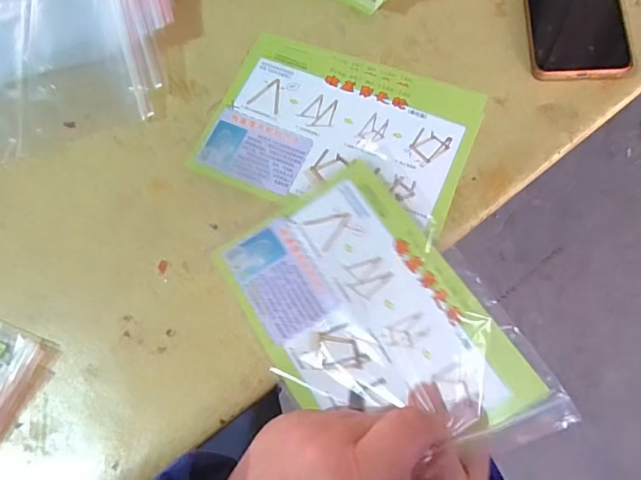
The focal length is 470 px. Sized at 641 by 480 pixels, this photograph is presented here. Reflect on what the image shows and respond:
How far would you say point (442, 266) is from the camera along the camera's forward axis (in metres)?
0.33

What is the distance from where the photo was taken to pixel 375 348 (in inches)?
13.00

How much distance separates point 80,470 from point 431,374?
243mm

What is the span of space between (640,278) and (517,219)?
0.28 m

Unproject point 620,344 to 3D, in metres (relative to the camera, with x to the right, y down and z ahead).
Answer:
(0.646, 0.225, 1.016)

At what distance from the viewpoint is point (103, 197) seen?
0.39m

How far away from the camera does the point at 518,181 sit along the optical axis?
36.8 centimetres

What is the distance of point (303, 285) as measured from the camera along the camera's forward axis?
34.9 centimetres

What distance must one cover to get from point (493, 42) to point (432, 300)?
242mm

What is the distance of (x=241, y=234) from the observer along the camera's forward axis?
36.5 centimetres

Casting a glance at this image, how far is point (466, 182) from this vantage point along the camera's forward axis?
36.9 centimetres

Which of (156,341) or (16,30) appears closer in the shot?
(156,341)

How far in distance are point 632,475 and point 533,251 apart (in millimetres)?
500

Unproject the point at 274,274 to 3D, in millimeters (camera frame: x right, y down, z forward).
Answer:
(-35, 26, 353)

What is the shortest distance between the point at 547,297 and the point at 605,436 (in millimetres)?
314

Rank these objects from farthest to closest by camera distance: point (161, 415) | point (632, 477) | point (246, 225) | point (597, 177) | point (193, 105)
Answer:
point (597, 177), point (632, 477), point (193, 105), point (246, 225), point (161, 415)

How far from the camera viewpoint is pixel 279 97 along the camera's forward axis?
0.41 meters

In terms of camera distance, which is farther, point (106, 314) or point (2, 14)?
point (2, 14)

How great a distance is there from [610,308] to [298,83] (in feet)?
3.06

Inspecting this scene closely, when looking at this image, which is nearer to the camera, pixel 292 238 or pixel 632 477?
pixel 292 238

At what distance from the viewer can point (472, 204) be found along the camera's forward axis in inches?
14.30

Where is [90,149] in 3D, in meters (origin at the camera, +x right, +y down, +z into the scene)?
(-0.196, -0.077, 0.401)

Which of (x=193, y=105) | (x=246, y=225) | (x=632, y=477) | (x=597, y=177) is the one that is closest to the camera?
(x=246, y=225)
